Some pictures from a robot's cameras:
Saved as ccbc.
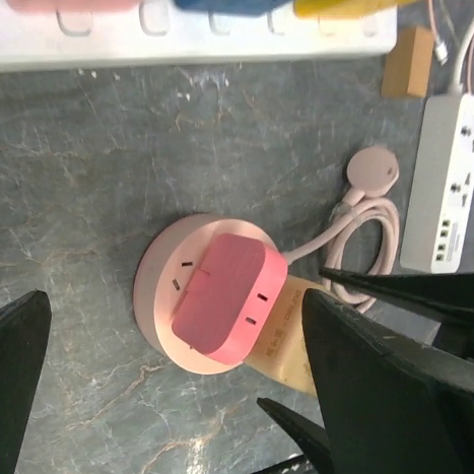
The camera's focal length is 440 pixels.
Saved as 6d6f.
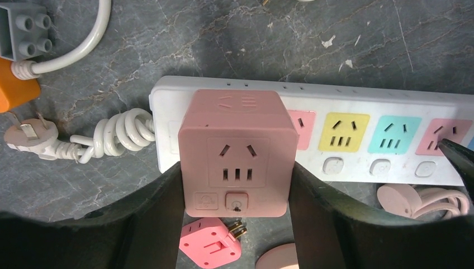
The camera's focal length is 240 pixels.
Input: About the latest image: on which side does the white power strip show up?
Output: right
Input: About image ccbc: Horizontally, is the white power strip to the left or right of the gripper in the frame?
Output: right
